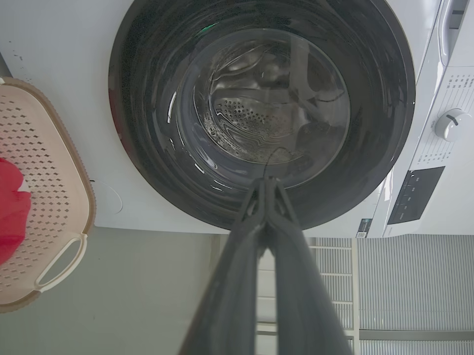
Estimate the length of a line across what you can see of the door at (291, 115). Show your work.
Physical span ≈ 49.5 cm
Opposite edges: (112, 115), (411, 115)
Span in pixels = 411 − 112 = 299 px
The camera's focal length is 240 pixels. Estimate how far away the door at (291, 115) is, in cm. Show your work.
Depth = focal length × physical span / span in pixels = 240 × 49.5 / 299 = 39.7 cm
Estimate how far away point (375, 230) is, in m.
0.588
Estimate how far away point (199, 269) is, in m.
1.513
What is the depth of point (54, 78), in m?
0.415
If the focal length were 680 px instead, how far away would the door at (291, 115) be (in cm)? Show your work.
Depth = focal length × physical span / span in pixels = 680 × 49.5 / 299 = 112.6 cm
